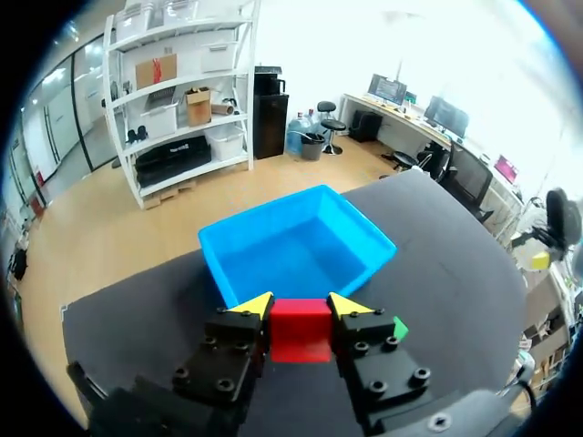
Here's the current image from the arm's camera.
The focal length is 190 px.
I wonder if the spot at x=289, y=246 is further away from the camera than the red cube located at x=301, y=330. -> yes
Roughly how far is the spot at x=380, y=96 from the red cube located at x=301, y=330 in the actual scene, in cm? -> roughly 288.5 centimetres
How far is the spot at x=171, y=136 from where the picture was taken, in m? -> roughly 1.056 metres
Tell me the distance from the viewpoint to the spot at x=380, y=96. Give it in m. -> roughly 2.061 metres
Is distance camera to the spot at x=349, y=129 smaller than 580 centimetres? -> yes
